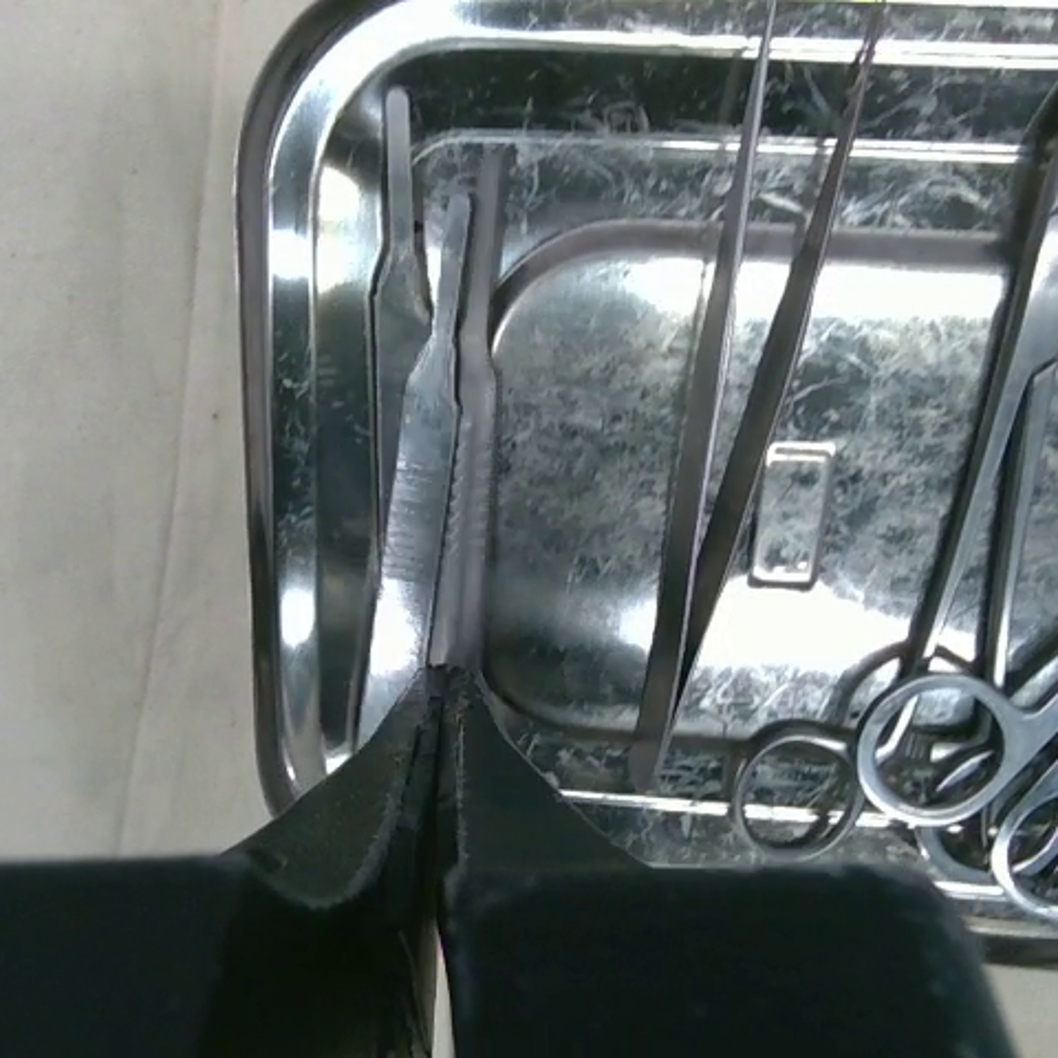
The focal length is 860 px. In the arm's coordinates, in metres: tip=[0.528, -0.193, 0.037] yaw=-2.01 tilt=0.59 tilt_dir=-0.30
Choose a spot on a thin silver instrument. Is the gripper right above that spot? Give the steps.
Thin silver instrument: pixel (419, 508)
Where the gripper would land: (457, 660)
Offset right in the picture ≈ -0.006 m
Offset up in the picture ≈ 0.028 m
Picture right, in the arm's axes = (cos(yaw), sin(yaw)) = (cos(-2.01), sin(-2.01)) = (-0.425, -0.905)
Picture up, in the arm's axes = (-sin(yaw), cos(yaw)) = (0.905, -0.425)
Move = offset right × picture right + offset up × picture up = -0.006 × (-0.425, -0.905) + 0.028 × (0.905, -0.425) = (0.028, -0.006) m
New position = tip + move = (0.528, -0.193) + (0.028, -0.006) = (0.556, -0.199) m
Distance to move = √(0.028² + (-0.006)²) = 0.029 m
Lined up (within 0.02 m)? 0.029 ≥ 0.02, so no
